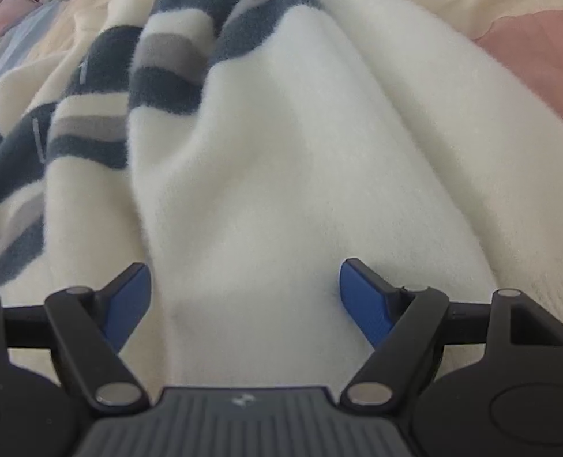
Operator: Which one is less deep in the scene, the surface at (434, 42) or the surface at (465, 147)?
A. the surface at (434, 42) B. the surface at (465, 147)
Robot: B. the surface at (465, 147)
Operator: the depth at the surface at (66, 278)?
A. 18.2 cm B. 35.3 cm
Robot: A. 18.2 cm
Operator: Depth order question: does the surface at (19, 117) come after the surface at (491, 111) going away from the camera?
A. No B. Yes
Robot: B. Yes
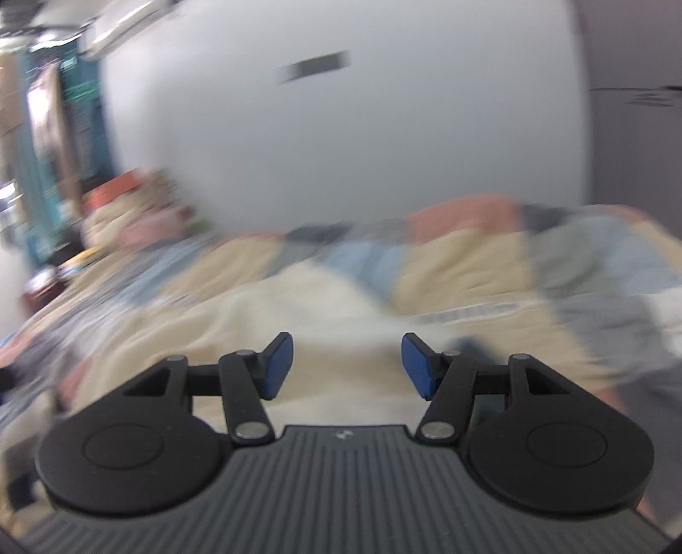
Operator: Which one is less deep in the scene, the surface at (122, 372) or the surface at (310, 138)?
A. the surface at (122, 372) B. the surface at (310, 138)
Robot: A. the surface at (122, 372)
Operator: the depth at the surface at (436, 244)?
A. 122.6 cm B. 26.9 cm C. 57.4 cm D. 12.6 cm
Robot: C. 57.4 cm
Operator: Depth order question: does the surface at (537, 352) come after the surface at (449, 392) going away from the camera?
A. No B. Yes
Robot: B. Yes
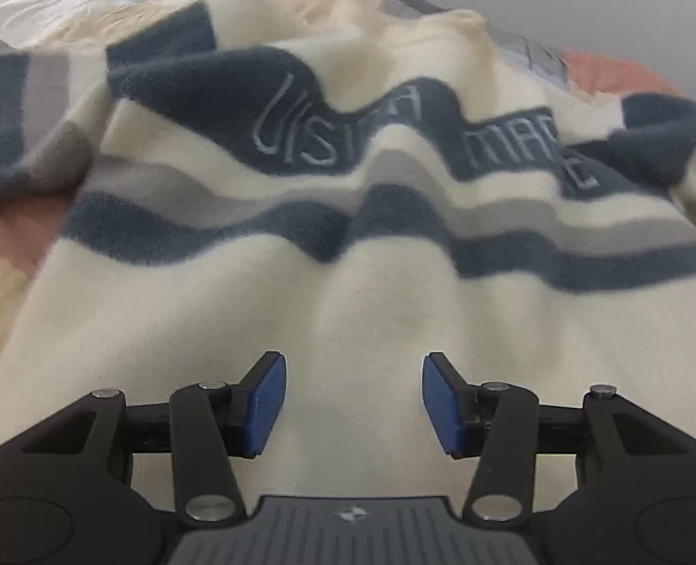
Operator: Which one is less deep in the scene, the surface at (66, 372) or the surface at (527, 160)?
A. the surface at (527, 160) B. the surface at (66, 372)
Robot: B. the surface at (66, 372)
Operator: the depth at the surface at (217, 280)?
A. 5.9 cm B. 10.3 cm C. 31.1 cm D. 17.9 cm
Robot: D. 17.9 cm
Operator: Depth order question: does the surface at (680, 62) come after the surface at (126, 288) going away from the camera?
A. Yes B. No
Robot: A. Yes
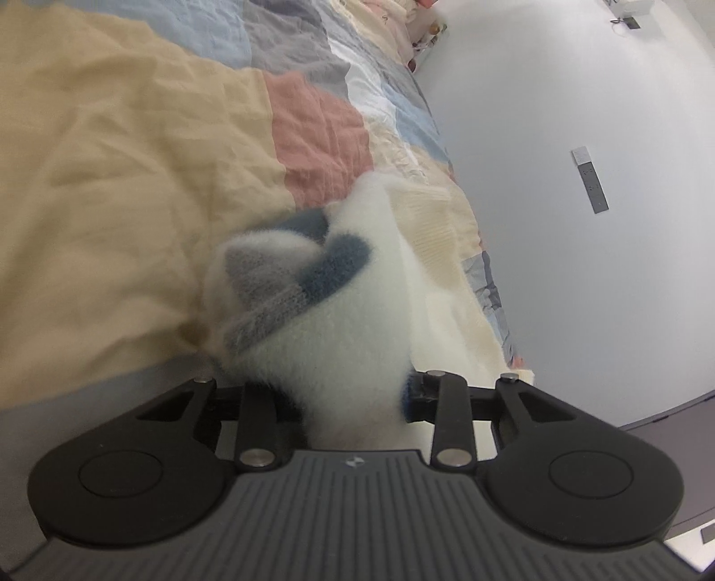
Operator: Which one is less deep in the scene, the surface at (198, 30) or the surface at (607, 414)?
A. the surface at (198, 30) B. the surface at (607, 414)
Robot: A. the surface at (198, 30)
Operator: the depth at the surface at (94, 231)?
A. 5.2 cm B. 1.2 cm C. 10.8 cm D. 2.5 cm
Robot: C. 10.8 cm
Operator: Depth order question: does the surface at (80, 241) come after the surface at (619, 317) going away from the camera?
A. Yes B. No
Robot: B. No
